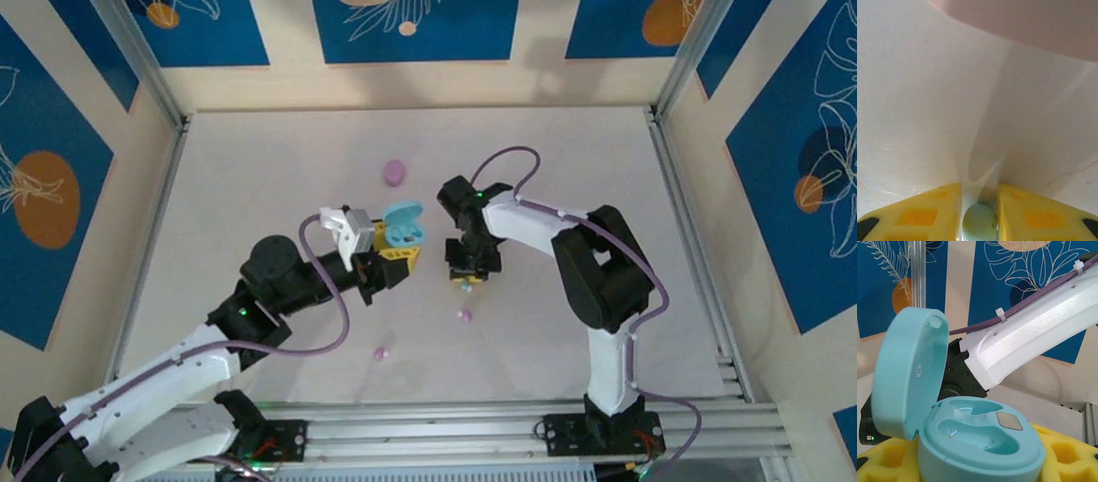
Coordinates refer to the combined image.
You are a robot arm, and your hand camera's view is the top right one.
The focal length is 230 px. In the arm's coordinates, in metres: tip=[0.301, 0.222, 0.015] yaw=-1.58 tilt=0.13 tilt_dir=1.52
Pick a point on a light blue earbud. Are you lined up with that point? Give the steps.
Light blue earbud: at (981, 228)
Where the gripper would land: (979, 193)
Error right in the image: about 0.001 m
Error up in the image: about -0.008 m
Image right, in the arm's axes = (cos(yaw), sin(yaw)) = (cos(-1.58), sin(-1.58)) = (-0.009, -1.000)
Image up, in the arm's axes = (-sin(yaw), cos(yaw)) = (1.000, -0.009)
Move = error right * image right + error up * image up = 0.001 * (-0.009, -1.000) + (-0.008) * (1.000, -0.009) = (-0.008, -0.001) m
Goal = tip + move = (0.301, 0.222) + (-0.008, -0.001) = (0.293, 0.221) m
Distance to move = sqrt((-0.008)^2 + (-0.001)^2) = 0.008 m
Lined up (within 0.02 m)? 0.008 < 0.02, so yes
